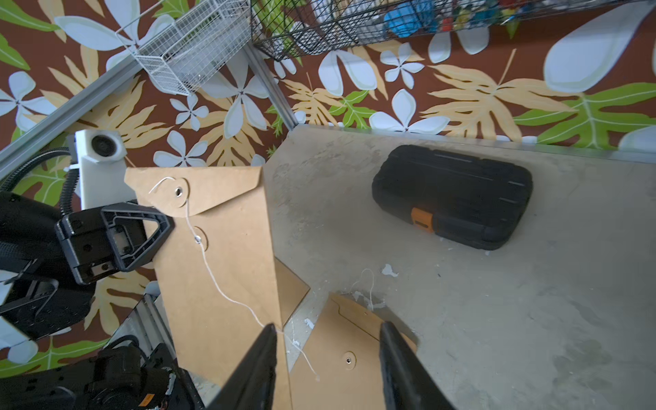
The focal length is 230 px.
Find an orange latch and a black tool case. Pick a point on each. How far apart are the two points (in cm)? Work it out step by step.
Orange latch: at (422, 218), depth ~ 41.0 cm
Black tool case: at (459, 195), depth ~ 38.9 cm
Gap in the image plane ~ 6.5 cm
Depth gap = 41.0 - 38.9 = 2.1 cm
Total distance = sqrt(gap in the image plane**2 + depth gap**2) = sqrt(6.5**2 + 2.1**2) = 6.8 cm
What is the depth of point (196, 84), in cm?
51.6
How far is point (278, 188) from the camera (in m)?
0.719
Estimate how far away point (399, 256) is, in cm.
44.6
